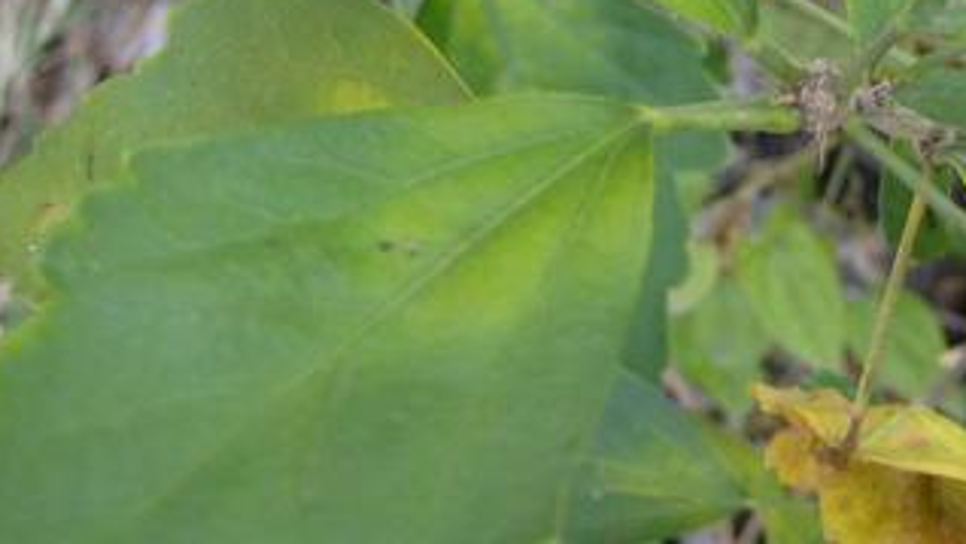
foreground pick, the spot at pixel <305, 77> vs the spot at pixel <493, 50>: The spot at pixel <305, 77>
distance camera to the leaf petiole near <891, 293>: 0.249m
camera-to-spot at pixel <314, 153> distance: 0.229m
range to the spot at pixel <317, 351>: 0.226m
